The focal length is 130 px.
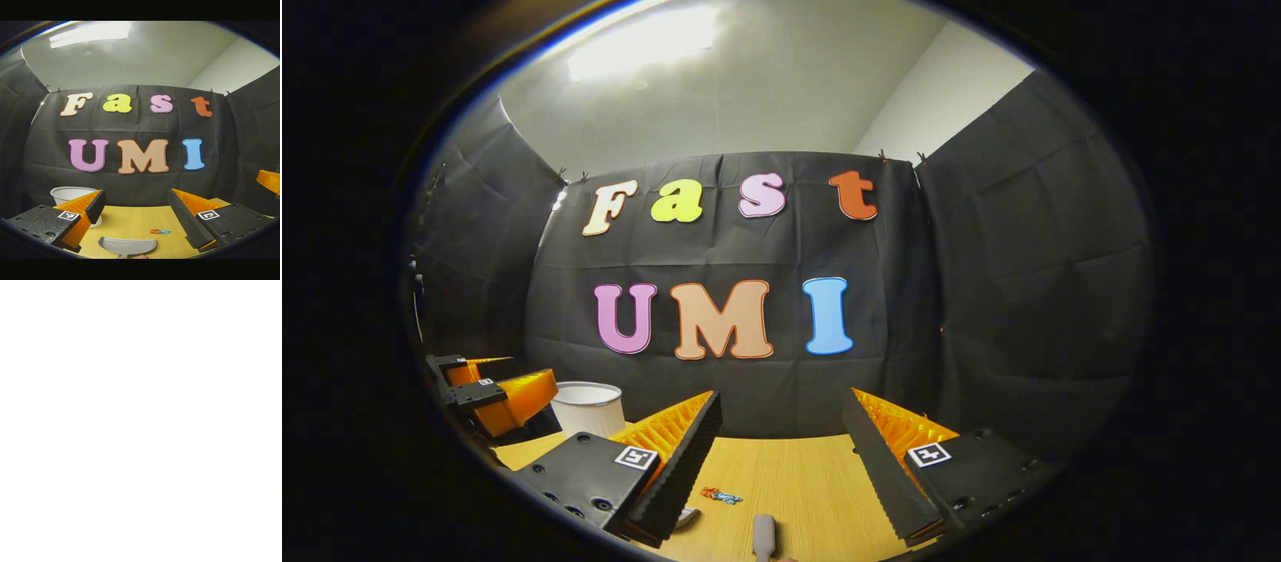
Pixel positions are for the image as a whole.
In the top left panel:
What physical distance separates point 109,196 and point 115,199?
0.121 feet

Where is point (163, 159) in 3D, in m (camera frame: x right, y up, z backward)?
(0.118, -0.107, -0.601)

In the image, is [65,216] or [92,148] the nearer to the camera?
[65,216]

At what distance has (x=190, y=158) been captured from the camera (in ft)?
2.007

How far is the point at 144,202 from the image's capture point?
22.02 inches

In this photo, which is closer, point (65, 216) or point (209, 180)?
point (65, 216)

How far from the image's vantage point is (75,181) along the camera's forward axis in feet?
1.830

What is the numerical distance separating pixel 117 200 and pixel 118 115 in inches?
20.04

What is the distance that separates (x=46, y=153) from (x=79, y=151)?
238 mm

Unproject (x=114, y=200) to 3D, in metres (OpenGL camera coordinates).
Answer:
(-0.128, -0.356, -0.554)

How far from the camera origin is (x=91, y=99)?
658mm

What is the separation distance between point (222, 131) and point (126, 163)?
624 millimetres

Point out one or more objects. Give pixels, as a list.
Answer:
- white round garbage bin [70,193]
- pale wooden desktop [131,221]
- grey plastic dustpan [127,246]

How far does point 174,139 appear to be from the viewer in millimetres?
624

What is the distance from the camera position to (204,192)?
1.909 feet

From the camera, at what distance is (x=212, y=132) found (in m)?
0.644

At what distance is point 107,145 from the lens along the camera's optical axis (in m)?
0.603
